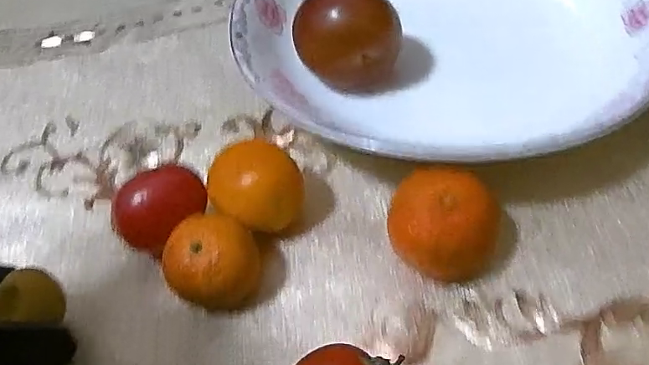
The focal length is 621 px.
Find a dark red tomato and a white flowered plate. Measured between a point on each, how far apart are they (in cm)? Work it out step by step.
Dark red tomato: pixel (348, 34), depth ≈ 21.8 cm
White flowered plate: pixel (586, 70), depth ≈ 23.2 cm
Difference across the image ≈ 9.7 cm
Depth difference = 23.2 - 21.8 = 1.4 cm
Total distance = sqrt(difference across the image^2 + depth difference^2) = sqrt(9.7^2 + 1.4^2) = 9.8 cm
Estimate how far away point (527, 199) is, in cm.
21.1
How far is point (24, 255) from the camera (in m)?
0.223
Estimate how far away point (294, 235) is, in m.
0.216
